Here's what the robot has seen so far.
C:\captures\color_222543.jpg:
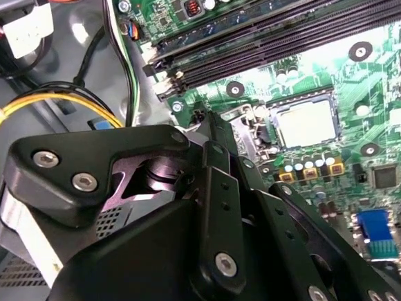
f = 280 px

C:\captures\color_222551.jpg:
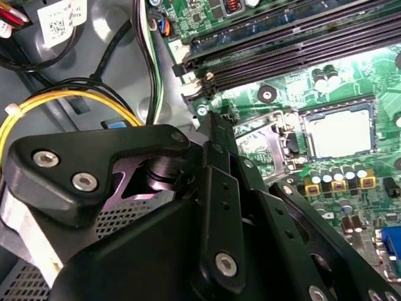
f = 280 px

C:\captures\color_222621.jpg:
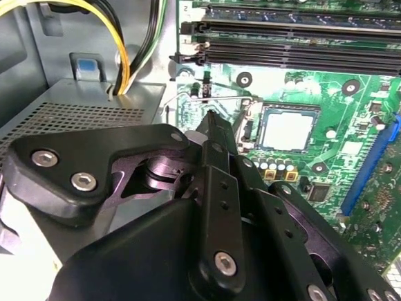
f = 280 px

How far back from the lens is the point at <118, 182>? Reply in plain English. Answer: It's about 0.099 meters away.
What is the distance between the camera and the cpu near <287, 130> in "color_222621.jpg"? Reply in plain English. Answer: Somewhere near 0.214 meters.
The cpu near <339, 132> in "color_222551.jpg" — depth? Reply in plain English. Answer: Roughly 0.172 meters from the viewpoint.
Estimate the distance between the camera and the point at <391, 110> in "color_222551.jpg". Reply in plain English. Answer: The camera is 0.165 meters from the point at <391, 110> in "color_222551.jpg".
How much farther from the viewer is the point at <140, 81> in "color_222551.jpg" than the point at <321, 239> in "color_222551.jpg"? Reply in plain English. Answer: Roughly 0.091 meters.
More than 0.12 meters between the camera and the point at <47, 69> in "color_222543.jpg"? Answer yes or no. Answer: yes
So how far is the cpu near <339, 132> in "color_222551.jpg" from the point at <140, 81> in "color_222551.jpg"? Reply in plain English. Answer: Somewhere around 0.137 meters.
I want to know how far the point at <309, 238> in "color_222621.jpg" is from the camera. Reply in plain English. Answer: Depth: 0.108 meters.
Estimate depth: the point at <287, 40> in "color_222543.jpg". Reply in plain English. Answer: About 0.155 meters from the camera.
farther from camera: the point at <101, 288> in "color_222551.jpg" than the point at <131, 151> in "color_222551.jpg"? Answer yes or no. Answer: no
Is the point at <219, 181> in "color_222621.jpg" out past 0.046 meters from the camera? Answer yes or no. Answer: yes
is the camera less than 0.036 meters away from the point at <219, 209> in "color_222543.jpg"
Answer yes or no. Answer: no
